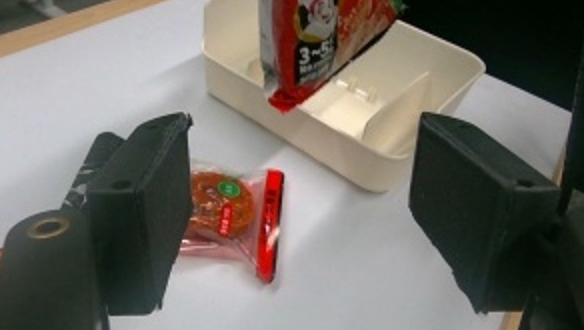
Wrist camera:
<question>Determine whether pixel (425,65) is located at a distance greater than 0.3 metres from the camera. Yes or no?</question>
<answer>yes</answer>
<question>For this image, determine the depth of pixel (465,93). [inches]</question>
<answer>14.5 inches</answer>
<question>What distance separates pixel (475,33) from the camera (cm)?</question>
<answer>66.7 centimetres</answer>
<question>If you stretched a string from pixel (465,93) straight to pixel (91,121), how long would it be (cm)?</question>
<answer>32.7 centimetres</answer>
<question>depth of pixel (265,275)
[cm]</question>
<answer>28.6 centimetres</answer>
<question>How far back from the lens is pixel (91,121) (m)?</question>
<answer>0.381 metres</answer>
